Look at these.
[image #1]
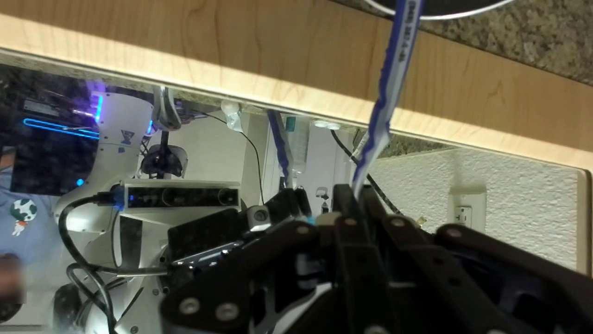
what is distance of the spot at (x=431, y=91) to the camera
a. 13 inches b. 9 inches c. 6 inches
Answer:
b
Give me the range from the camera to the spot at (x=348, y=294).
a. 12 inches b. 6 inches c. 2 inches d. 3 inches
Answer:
d
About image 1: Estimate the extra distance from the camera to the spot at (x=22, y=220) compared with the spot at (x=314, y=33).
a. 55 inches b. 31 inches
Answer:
a
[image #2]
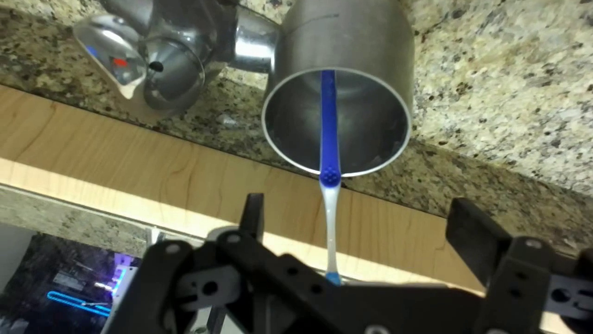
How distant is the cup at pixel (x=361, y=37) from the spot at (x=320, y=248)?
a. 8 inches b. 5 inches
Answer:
b
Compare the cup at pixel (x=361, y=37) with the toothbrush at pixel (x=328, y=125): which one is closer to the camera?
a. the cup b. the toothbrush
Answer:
a
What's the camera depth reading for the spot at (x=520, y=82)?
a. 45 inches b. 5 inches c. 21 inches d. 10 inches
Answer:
d
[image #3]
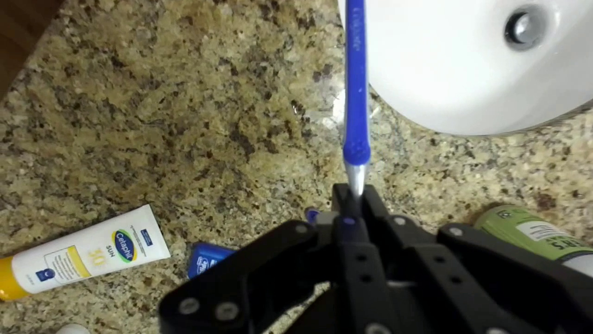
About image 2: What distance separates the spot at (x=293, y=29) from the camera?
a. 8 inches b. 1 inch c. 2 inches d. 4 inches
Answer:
a
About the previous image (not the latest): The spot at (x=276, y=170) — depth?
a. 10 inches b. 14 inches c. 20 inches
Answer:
a
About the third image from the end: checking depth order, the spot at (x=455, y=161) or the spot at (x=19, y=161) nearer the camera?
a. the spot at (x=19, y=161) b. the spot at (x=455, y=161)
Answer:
b
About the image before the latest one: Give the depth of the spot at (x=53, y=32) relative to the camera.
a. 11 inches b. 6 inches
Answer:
a
